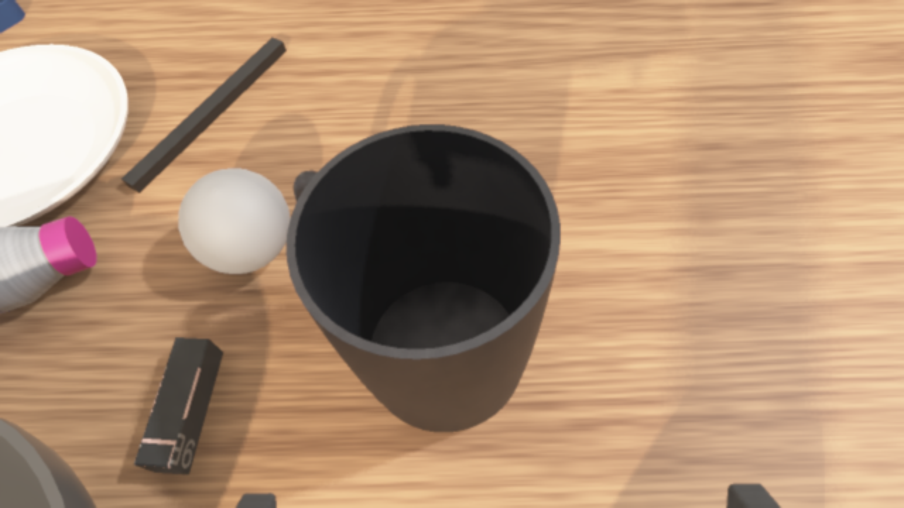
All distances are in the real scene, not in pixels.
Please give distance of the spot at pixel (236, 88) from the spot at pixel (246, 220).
Approximately 0.149 m.
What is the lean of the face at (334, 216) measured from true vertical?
Approximately 1 deg.
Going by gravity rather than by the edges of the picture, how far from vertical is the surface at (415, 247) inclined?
Approximately 4 deg.
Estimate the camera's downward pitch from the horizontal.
Approximately 60 deg.
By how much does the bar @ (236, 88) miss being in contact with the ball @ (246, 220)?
Approximately 0.064 m.
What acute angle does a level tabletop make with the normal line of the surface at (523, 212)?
Approximately 1 deg.
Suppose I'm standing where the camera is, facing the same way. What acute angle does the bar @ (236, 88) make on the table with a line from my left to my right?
Approximately 58 deg.
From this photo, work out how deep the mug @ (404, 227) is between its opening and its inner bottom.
Approximately 0.115 m.
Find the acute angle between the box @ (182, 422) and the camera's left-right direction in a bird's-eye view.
Approximately 86 deg.
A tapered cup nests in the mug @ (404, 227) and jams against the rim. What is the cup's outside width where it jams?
Approximately 0.087 m.
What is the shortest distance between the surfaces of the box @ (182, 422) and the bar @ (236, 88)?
Approximately 0.119 m.
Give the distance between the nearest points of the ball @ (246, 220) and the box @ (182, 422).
Approximately 0.036 m.
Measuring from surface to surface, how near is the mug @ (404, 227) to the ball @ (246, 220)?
Approximately 0.031 m.
